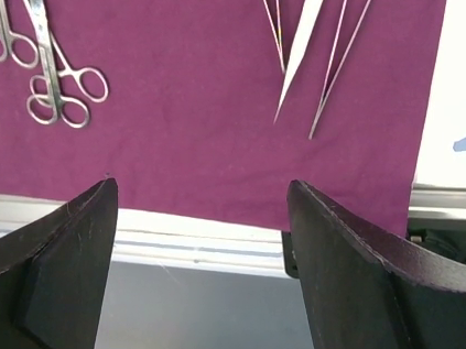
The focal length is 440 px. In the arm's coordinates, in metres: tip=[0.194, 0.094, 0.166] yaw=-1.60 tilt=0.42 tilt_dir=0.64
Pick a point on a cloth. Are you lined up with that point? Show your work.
Cloth: pixel (154, 3)
Spot straight below the gripper: (269, 40)
Error right in the image ≈ -0.077 m
Error up in the image ≈ 0.018 m
Image right, in the arm's axes = (cos(yaw), sin(yaw)) = (cos(-1.60), sin(-1.60)) = (-0.029, -1.000)
Image up, in the arm's axes = (-sin(yaw), cos(yaw)) = (1.000, -0.029)
Move = error right × image right + error up × image up = -0.077 × (-0.029, -1.000) + 0.018 × (1.000, -0.029) = (0.020, 0.076) m
Goal = tip + move = (0.194, 0.094) + (0.020, 0.076) = (0.214, 0.170) m
Distance to move = √(0.020² + 0.076²) = 0.079 m
Lined up (within 0.02 m)? 0.079 ≥ 0.02, so no
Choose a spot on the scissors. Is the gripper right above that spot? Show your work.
Scissors: pixel (2, 33)
Spot straight below the gripper: (269, 40)
Error right in the image ≈ -0.202 m
Error up in the image ≈ -0.012 m
Image right, in the arm's axes = (cos(yaw), sin(yaw)) = (cos(-1.60), sin(-1.60)) = (-0.029, -1.000)
Image up, in the arm's axes = (-sin(yaw), cos(yaw)) = (1.000, -0.029)
Move = error right × image right + error up × image up = -0.202 × (-0.029, -1.000) + (-0.012) × (1.000, -0.029) = (-0.006, 0.202) m
Goal = tip + move = (0.194, 0.094) + (-0.006, 0.202) = (0.188, 0.296) m
Distance to move = √((-0.006)² + 0.202²) = 0.202 m
Lined up (within 0.02 m)? 0.202 ≥ 0.02, so no
